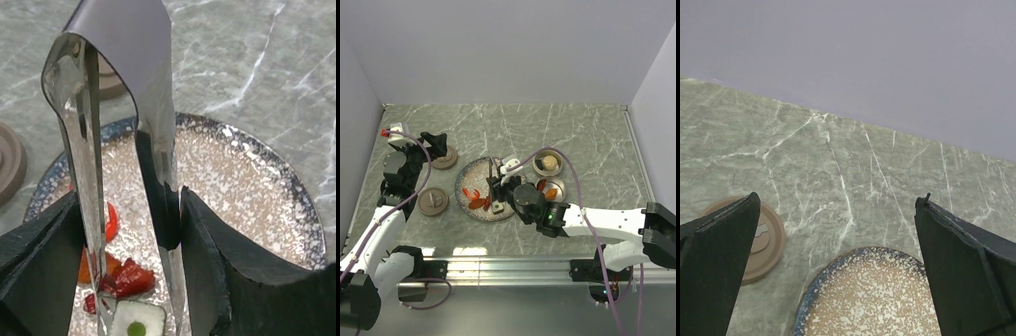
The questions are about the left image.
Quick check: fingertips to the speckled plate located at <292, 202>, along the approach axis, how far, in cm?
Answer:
about 11.4 cm
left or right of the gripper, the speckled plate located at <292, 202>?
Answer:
right
